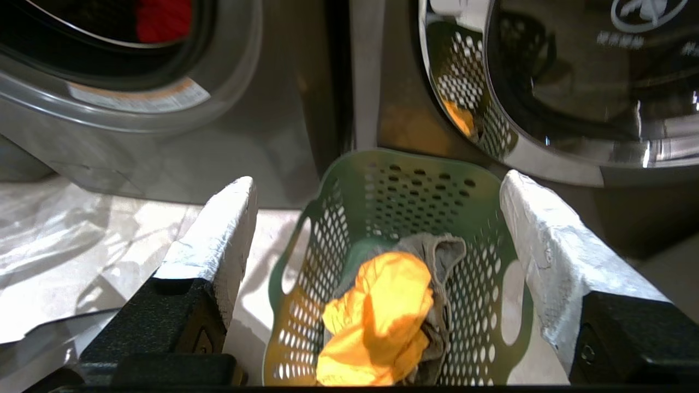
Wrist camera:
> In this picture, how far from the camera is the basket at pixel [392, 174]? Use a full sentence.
The basket at pixel [392, 174] lies at roughly 629 mm from the camera.
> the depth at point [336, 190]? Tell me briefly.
The camera's distance to point [336, 190] comes out to 609 mm.
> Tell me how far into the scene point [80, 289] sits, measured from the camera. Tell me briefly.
By my estimate, point [80, 289] is 834 mm from the camera.
